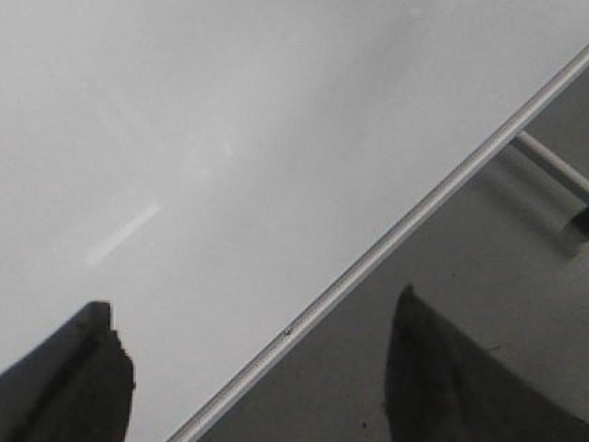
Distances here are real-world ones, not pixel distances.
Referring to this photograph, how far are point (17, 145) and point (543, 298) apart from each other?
3.548ft

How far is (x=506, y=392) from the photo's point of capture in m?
0.090

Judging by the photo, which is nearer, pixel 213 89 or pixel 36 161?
pixel 36 161

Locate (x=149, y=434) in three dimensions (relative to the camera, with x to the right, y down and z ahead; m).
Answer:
(-0.086, 0.126, 0.406)

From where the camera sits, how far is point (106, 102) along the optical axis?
1.020 feet

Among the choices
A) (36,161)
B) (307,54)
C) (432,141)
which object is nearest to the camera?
(36,161)

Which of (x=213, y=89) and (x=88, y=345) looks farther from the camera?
(x=213, y=89)

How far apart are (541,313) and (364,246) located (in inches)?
32.77

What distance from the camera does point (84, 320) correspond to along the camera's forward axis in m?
0.108

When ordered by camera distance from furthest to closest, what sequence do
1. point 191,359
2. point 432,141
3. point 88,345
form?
1. point 432,141
2. point 191,359
3. point 88,345

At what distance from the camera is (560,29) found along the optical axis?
20.11 inches

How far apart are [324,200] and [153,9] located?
0.166 m

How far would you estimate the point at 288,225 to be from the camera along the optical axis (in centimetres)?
41.3

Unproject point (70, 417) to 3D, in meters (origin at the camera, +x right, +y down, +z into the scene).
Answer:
(-0.030, 0.026, 0.090)

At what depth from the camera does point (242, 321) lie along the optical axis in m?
0.420

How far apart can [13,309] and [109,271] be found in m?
0.049

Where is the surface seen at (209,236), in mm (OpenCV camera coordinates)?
(-48, 9, 378)

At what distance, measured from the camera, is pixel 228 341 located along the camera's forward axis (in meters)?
0.419

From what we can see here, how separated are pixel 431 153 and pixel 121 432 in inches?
15.32

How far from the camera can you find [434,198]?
0.489 meters

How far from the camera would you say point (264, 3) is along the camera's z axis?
0.344 m

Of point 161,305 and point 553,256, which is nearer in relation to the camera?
point 161,305
